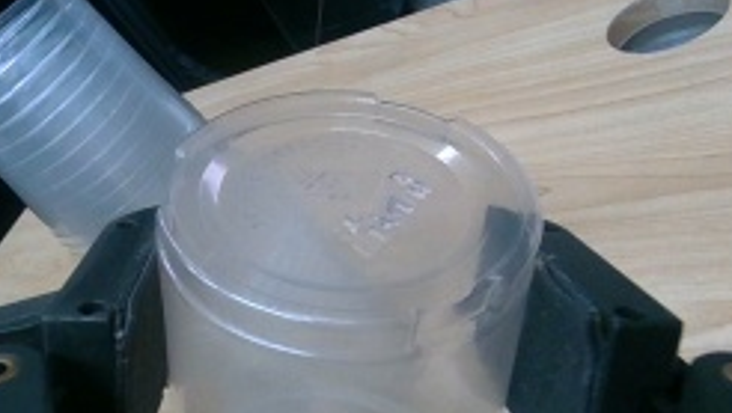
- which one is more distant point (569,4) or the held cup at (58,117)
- point (569,4)
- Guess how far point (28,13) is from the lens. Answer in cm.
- approximately 15.2 centimetres
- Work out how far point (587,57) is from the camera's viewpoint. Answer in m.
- approximately 0.340 metres
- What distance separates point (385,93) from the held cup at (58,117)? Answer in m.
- approximately 0.277 metres
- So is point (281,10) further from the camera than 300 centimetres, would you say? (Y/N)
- N
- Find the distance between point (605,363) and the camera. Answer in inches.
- approximately 3.1 inches
